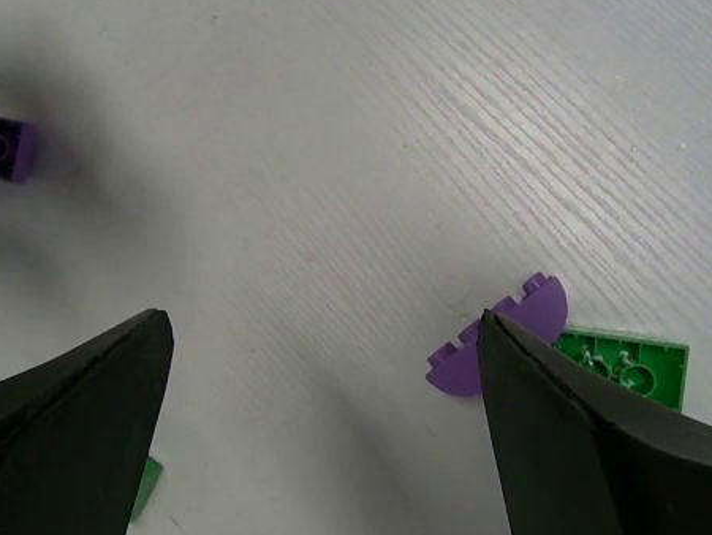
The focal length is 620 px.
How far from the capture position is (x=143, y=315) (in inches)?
5.43

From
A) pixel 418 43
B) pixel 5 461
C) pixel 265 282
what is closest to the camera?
pixel 5 461

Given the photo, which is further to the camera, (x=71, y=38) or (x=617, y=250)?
(x=71, y=38)

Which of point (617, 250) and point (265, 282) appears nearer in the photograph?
point (617, 250)

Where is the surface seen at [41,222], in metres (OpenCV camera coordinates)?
(-0.170, -0.024, 0.332)

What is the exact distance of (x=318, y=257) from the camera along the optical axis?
28.9 cm

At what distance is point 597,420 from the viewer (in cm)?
8.4

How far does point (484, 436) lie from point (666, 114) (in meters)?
0.152

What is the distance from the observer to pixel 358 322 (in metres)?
0.284

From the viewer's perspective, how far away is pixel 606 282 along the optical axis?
25.5cm

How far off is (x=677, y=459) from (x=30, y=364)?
34.5 cm

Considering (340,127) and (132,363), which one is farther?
(340,127)

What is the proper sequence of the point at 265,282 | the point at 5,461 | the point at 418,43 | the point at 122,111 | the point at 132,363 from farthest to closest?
the point at 122,111 → the point at 265,282 → the point at 418,43 → the point at 132,363 → the point at 5,461

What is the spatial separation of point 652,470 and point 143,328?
9.9cm

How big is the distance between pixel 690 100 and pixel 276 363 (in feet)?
0.691

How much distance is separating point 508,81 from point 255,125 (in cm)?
11.9

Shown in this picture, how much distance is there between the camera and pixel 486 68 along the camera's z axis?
0.267 metres

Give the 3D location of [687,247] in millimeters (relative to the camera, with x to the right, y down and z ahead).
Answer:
(132, -8, 246)

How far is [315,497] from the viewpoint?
29.0cm

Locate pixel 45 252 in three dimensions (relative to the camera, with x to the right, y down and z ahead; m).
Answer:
(-0.168, -0.008, 0.331)

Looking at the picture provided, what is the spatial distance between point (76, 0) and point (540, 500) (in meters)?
0.338

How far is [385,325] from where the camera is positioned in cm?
28.0

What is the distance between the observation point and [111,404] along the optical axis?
11.2 centimetres
